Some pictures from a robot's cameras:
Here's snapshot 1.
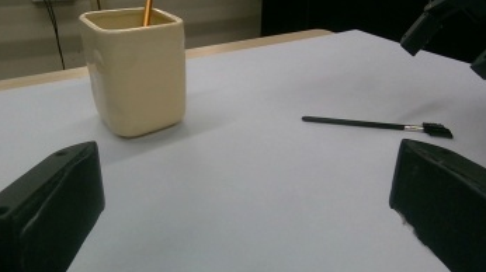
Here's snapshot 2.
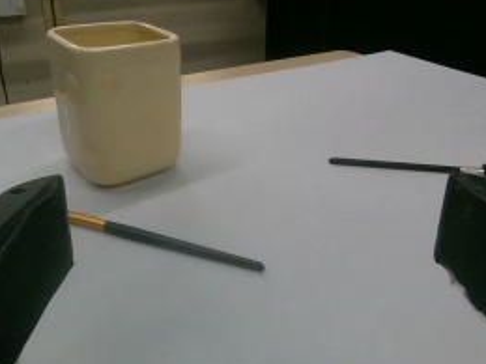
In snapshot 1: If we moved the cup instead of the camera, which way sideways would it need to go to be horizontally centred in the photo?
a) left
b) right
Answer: b
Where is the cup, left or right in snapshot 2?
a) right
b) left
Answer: b
